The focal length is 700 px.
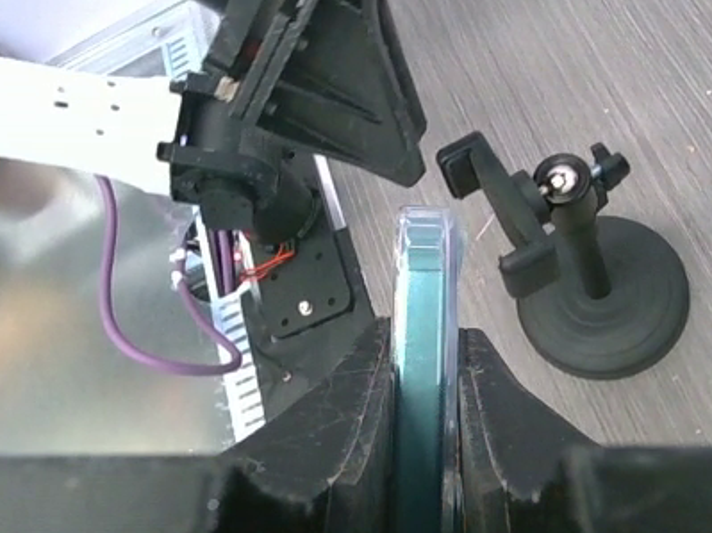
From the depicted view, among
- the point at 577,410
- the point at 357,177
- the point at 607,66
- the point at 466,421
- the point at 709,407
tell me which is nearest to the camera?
the point at 466,421

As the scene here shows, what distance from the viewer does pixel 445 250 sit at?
4.51 inches

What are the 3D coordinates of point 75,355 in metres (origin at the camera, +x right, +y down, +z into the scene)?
(-0.234, 0.075, 0.619)

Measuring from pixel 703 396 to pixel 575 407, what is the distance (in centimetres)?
7.9

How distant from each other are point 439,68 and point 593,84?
0.13m

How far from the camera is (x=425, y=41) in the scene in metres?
0.59

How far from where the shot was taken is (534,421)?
0.09 metres

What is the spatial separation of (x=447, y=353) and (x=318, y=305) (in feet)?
1.39

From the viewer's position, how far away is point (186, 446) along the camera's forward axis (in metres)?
0.54

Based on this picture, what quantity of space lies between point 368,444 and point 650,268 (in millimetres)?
394

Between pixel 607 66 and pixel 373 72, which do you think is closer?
pixel 373 72

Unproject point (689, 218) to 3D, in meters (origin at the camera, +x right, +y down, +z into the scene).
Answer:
(0.224, -0.032, 0.446)

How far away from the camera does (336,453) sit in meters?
0.08

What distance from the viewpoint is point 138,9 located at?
74.4cm

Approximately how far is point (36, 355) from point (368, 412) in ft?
2.00

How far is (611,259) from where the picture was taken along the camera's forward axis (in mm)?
443

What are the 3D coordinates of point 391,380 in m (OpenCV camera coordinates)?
(0.006, 0.018, 0.111)

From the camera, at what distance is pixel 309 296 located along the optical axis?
536 millimetres

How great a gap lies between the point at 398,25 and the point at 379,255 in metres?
0.21

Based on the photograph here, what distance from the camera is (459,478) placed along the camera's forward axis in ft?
0.36

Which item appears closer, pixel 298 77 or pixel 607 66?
pixel 298 77

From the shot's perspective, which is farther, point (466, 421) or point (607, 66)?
point (607, 66)

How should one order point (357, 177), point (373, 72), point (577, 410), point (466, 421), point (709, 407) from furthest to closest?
point (357, 177)
point (577, 410)
point (709, 407)
point (373, 72)
point (466, 421)
